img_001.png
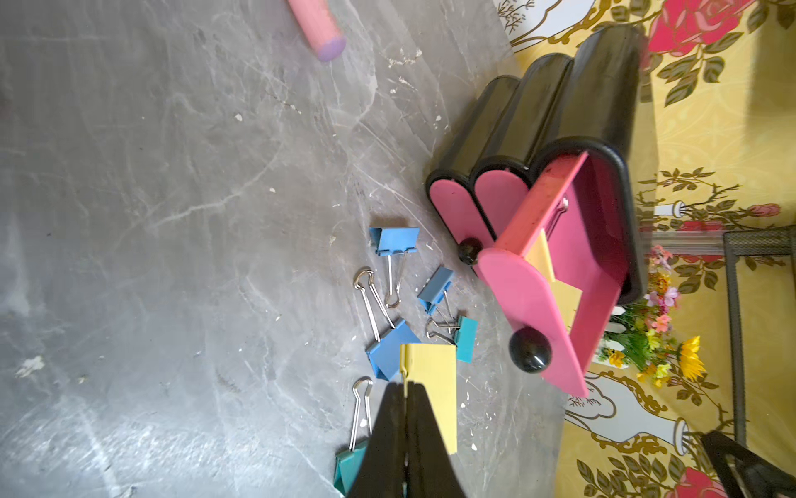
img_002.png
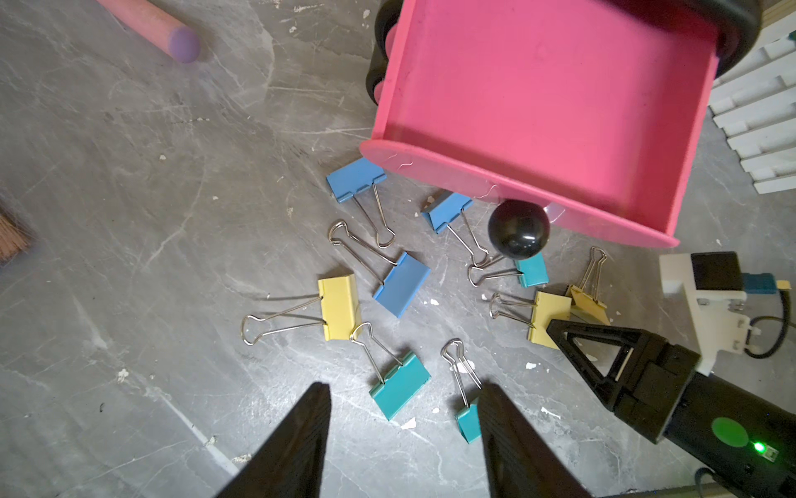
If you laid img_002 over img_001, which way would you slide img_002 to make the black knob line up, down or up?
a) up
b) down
b
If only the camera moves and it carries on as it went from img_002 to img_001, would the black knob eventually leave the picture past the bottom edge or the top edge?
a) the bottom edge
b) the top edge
a
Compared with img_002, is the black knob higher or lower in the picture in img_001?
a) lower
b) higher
a
